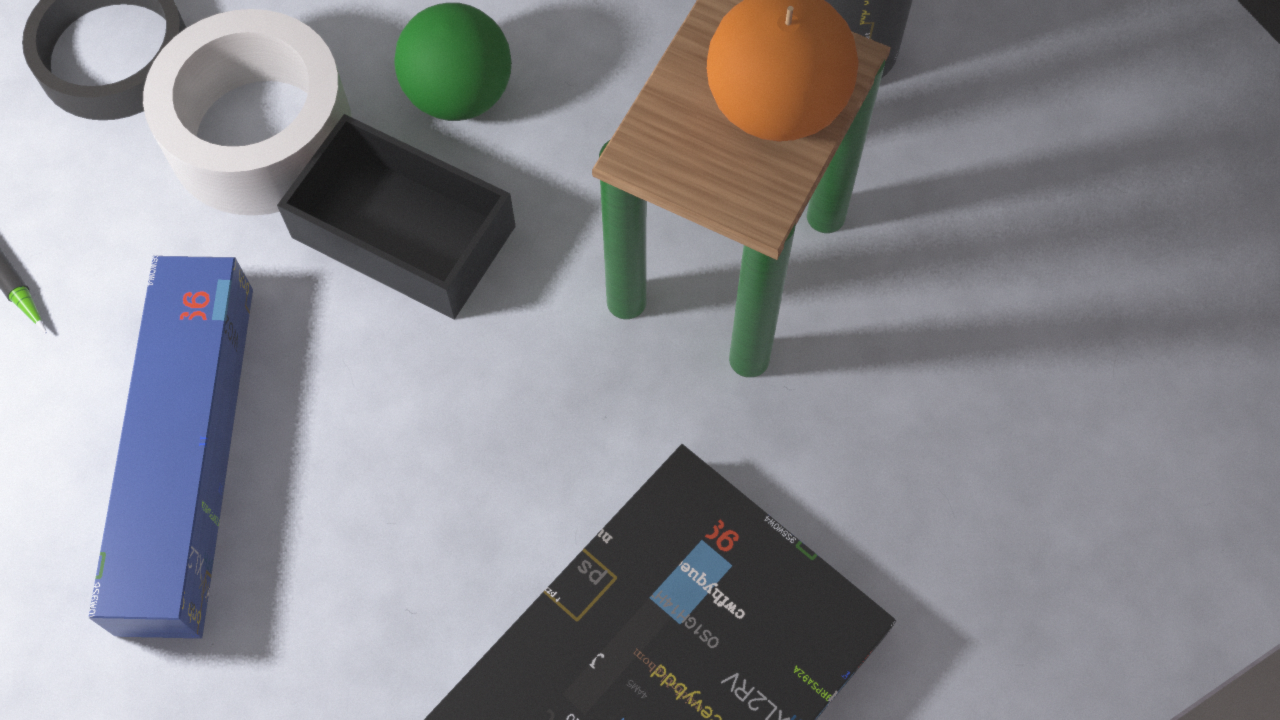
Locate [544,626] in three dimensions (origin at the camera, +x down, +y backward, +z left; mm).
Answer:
(131, -723, 47)

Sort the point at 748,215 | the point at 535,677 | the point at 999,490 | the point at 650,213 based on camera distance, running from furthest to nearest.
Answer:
the point at 650,213 > the point at 999,490 > the point at 535,677 > the point at 748,215

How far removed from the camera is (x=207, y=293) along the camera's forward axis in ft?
2.55

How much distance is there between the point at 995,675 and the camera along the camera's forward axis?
735mm

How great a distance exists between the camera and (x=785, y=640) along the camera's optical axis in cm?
71.9

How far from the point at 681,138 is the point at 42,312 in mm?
384

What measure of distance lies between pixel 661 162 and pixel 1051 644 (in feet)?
1.03

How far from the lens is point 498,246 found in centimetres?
82.7

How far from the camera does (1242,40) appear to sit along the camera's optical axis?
88.9cm

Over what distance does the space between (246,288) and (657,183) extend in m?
0.27

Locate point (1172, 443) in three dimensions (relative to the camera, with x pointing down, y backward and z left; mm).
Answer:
(45, -785, -284)

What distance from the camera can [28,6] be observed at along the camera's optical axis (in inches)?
35.51

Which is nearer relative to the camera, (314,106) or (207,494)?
(207,494)

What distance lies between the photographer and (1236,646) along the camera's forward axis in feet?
2.43

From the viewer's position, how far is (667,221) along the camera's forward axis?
33.07 inches

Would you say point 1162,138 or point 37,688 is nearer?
point 37,688

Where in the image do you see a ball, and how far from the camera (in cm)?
(453, 61), 81.2 cm

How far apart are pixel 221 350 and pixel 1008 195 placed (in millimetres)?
446
